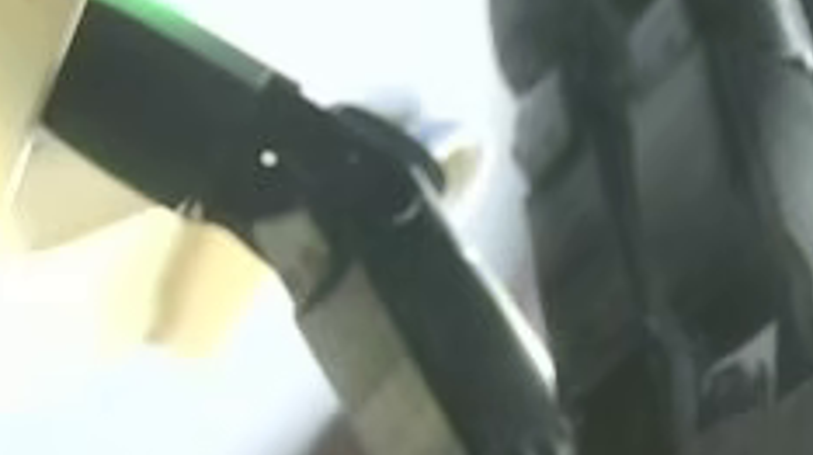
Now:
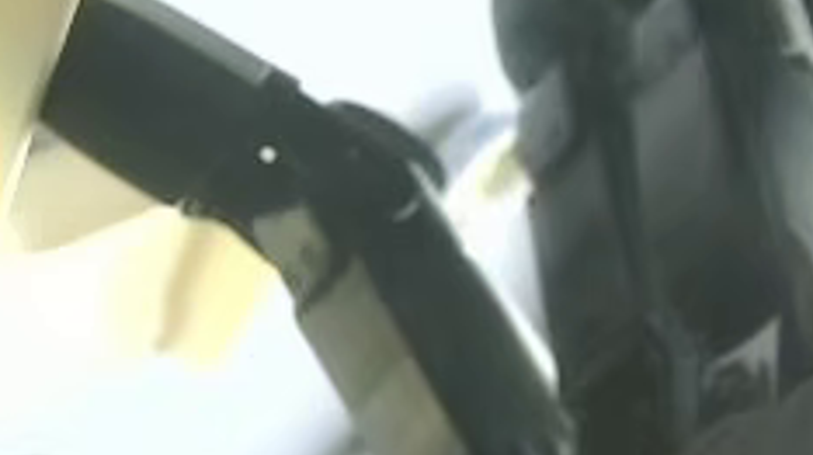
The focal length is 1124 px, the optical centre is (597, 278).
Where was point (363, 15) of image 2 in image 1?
[283, 21]
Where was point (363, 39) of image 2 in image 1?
[285, 46]
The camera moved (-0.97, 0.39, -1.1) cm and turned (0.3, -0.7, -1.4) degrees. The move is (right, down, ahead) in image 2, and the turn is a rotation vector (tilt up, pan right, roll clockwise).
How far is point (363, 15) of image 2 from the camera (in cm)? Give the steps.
In image 1: (283, 21)
Lens distortion: small
With the camera's turn undone = (283, 21) rotated by (-0.3, 0.7, 1.4) degrees = (304, 21)
Shift in x = 304 - 363 = -59 px
Pixels from centre = 304 - 597 = -293 px
Depth = (focal length · move right - pixels from centre · move ahead) / shift = (1124 · (-0.97) - (-293) · (-1.1)) / (-59) = (-1090.28 - 322.3) / (-59) = -1412.58 / (-59) = 23.9 cm
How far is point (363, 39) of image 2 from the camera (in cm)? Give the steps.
In image 1: (285, 46)
Lens distortion: small
With the camera's turn undone = (285, 46) rotated by (-0.3, 0.7, 1.4) degrees = (306, 46)
Shift in x = 306 - 363 = -57 px
Pixels from centre = 306 - 597 = -291 px
Depth = (focal length · move right - pixels from centre · move ahead) / shift = (1124 · (-0.97) - (-291) · (-1.1)) / (-57) = (-1090.28 - 320.1) / (-57) = -1410.38 / (-57) = 24.7 cm
